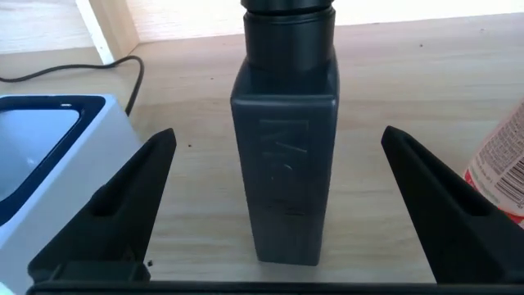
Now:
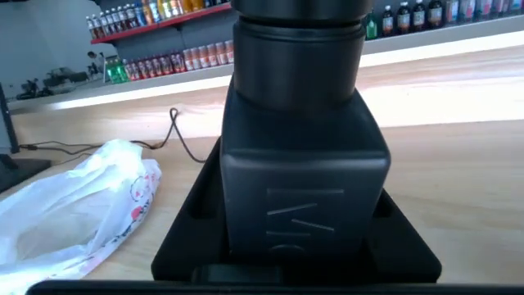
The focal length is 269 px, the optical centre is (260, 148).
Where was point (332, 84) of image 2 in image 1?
on the gripper
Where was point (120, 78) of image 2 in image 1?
out of view
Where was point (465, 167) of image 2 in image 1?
[367, 63]
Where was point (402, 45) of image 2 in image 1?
out of view
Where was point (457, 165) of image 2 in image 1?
[359, 62]
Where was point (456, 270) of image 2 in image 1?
[364, 177]
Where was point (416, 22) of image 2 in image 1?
out of view
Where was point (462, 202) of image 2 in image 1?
[366, 98]
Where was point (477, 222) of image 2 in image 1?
[385, 117]
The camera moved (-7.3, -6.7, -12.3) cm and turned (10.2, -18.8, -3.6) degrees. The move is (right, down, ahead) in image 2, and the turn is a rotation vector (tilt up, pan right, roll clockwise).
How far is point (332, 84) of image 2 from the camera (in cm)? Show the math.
Match in image 1: it moves with the camera, so can't triangulate
Estimated depth ≈ 6.4 cm
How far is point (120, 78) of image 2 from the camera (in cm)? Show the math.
Match in image 1: out of view, so can't triangulate
Estimated depth ≈ 230.9 cm
